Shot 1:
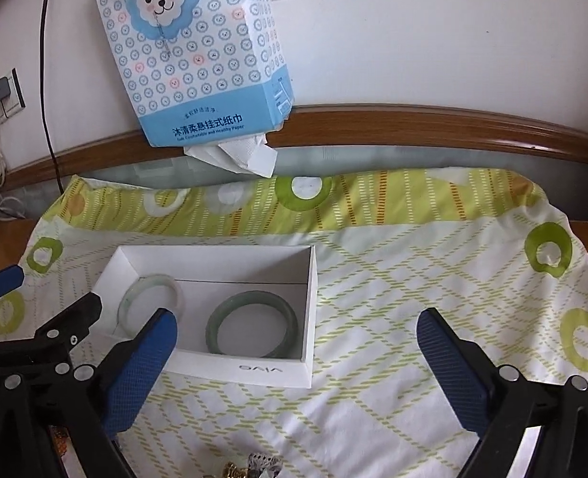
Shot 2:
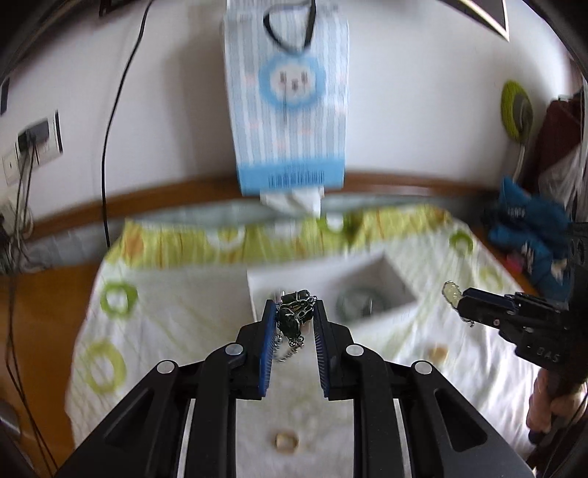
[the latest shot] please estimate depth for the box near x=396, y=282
27 cm
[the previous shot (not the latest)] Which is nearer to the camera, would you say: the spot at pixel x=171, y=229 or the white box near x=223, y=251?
The white box near x=223, y=251
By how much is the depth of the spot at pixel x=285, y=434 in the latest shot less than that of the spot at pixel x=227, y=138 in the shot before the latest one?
11 cm
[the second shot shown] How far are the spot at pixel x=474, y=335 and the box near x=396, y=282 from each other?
15 cm
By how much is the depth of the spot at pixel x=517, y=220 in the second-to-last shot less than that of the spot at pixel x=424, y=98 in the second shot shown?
7 cm
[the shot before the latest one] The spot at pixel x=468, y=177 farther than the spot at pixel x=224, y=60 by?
8 cm
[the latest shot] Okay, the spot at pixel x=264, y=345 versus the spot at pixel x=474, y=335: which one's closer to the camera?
The spot at pixel x=264, y=345
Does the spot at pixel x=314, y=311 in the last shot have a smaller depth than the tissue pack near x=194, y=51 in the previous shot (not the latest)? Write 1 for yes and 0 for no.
1
